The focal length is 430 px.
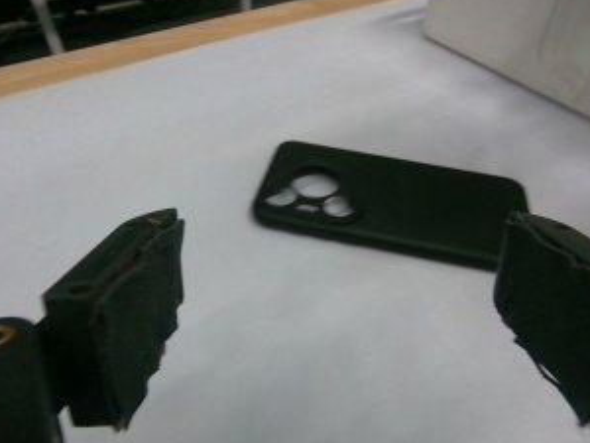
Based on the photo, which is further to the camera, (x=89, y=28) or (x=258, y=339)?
(x=89, y=28)

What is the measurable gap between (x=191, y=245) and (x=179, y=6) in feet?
7.056

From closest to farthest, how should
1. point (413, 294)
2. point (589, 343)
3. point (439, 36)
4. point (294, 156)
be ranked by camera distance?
point (589, 343) → point (413, 294) → point (294, 156) → point (439, 36)

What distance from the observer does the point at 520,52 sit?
0.361 meters

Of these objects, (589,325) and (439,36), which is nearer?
(589,325)

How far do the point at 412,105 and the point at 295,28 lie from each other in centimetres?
17.2

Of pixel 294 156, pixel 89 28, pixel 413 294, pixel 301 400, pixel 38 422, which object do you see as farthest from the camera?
pixel 89 28

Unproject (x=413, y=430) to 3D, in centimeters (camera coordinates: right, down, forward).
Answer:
(5.0, 8.7, 17.7)

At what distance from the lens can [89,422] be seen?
72 mm

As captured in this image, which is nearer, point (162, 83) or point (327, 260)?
point (327, 260)

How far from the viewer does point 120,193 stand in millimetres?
269

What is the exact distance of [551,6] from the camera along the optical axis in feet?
1.067

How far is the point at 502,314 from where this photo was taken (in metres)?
0.097

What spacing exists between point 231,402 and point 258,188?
0.447ft

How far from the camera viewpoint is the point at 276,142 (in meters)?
0.310

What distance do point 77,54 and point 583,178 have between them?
466 millimetres

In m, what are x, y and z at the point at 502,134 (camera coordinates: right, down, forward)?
(0.160, -0.067, 0.327)

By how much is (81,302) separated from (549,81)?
39.9cm

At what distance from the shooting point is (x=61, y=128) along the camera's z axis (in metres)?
0.314

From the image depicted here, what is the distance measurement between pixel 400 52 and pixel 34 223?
347mm

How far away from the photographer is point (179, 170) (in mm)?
286

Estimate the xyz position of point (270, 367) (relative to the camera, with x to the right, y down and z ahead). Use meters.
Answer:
(-0.011, 0.066, 0.194)

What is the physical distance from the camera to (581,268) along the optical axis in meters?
0.075
